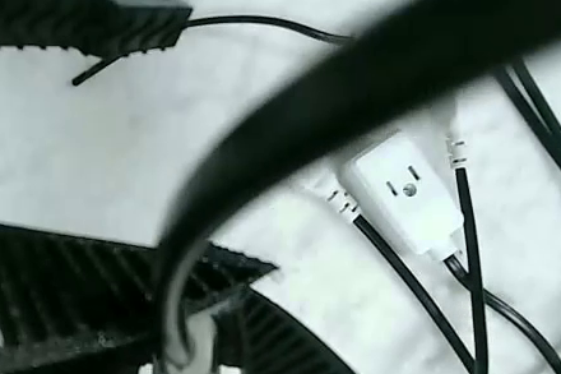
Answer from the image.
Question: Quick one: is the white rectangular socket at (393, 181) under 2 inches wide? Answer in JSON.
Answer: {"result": true}

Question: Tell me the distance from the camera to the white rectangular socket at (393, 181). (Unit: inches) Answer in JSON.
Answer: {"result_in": 9.4}

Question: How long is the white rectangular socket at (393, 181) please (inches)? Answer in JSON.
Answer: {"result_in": 2.1}

